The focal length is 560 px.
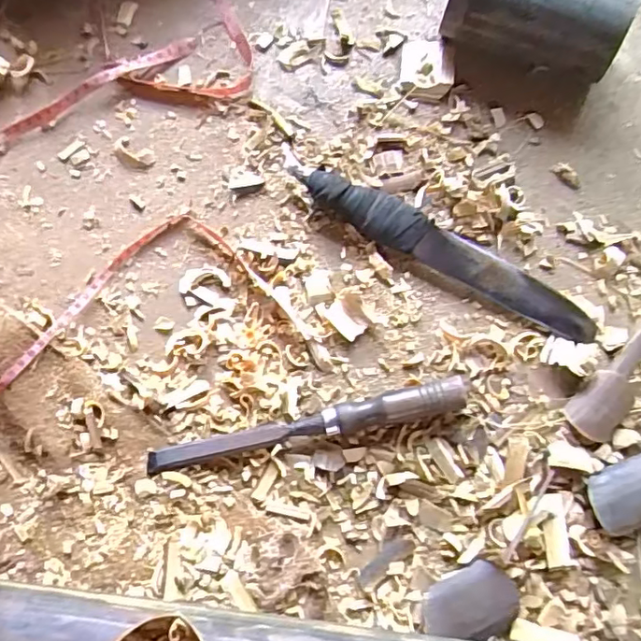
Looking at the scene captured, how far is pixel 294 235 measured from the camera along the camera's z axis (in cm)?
46.8

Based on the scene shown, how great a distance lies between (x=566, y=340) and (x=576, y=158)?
0.16m

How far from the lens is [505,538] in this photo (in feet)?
1.33

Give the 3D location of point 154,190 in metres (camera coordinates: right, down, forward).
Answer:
(-0.141, -0.111, 0.477)

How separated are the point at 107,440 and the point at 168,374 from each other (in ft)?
0.22

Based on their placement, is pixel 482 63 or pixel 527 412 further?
pixel 482 63

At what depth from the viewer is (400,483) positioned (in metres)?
0.42

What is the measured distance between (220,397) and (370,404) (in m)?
0.12

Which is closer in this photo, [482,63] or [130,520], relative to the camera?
[130,520]

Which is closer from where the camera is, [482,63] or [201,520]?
[201,520]

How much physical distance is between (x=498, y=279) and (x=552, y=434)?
126mm

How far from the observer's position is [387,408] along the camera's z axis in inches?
16.43

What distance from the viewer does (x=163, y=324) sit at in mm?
452

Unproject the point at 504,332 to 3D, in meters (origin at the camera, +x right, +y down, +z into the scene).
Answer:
(0.147, 0.009, 0.448)

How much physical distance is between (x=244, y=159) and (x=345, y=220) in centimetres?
10.4

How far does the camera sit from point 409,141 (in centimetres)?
48.3

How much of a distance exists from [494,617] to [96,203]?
1.455 ft

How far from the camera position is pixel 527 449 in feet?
1.38

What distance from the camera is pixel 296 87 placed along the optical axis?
0.50m

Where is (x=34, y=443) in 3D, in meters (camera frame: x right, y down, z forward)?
(-0.215, 0.092, 0.420)

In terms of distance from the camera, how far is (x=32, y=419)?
0.42 metres
